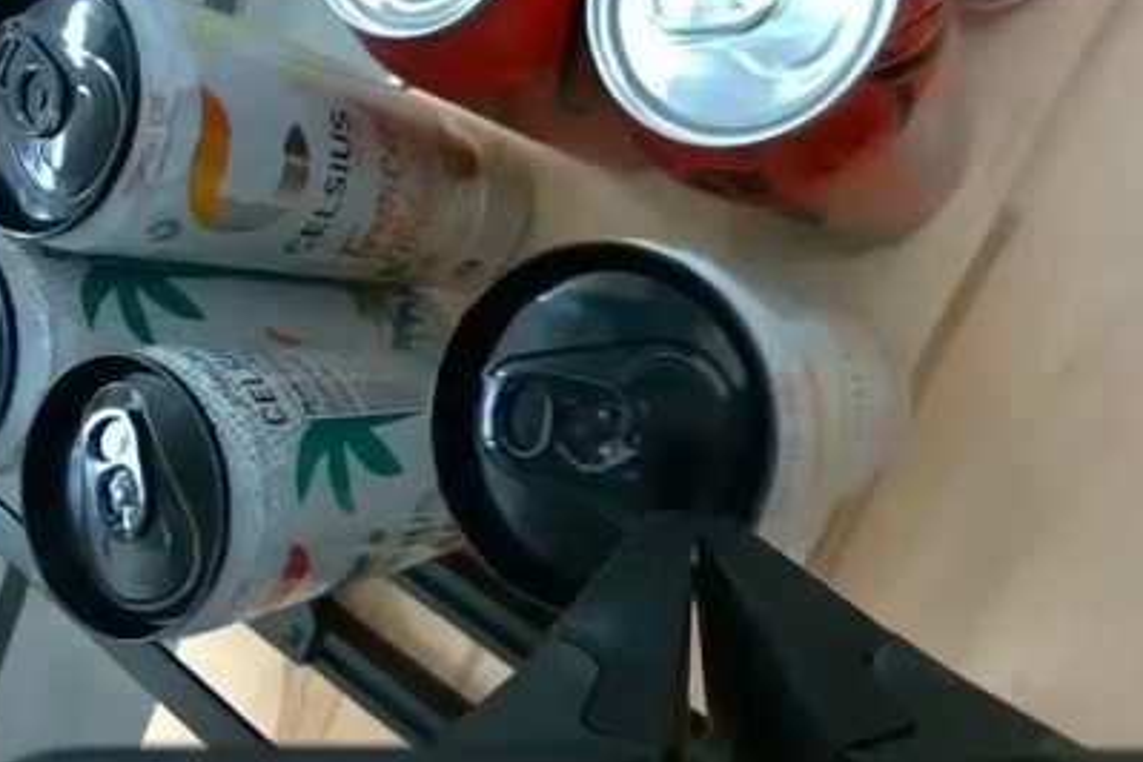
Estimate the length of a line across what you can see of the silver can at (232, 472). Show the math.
Actual size ~ 5.0 cm
Opposite edges: (213, 349), (256, 615)
Size in pixels = sqrt((256 - 213)**2 + (615 - 349)**2) = 269 px
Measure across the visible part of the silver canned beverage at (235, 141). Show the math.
Actual size ~ 5.1 cm
Opposite edges: (184, 262), (277, 43)
Size in pixels = sqrt((277 - 184)**2 + (262 - 43)**2) = 238 px
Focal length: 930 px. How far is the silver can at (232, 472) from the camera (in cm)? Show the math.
Depth = focal length * actual size / size in pixels = 930 * 5.0 / 269 = 17.3 cm
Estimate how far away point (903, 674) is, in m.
0.067
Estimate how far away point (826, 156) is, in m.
0.157
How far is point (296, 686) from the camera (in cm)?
40.2
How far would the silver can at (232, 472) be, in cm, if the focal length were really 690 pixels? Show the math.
Depth = focal length * actual size / size in pixels = 690 * 5.0 / 269 = 12.8 cm
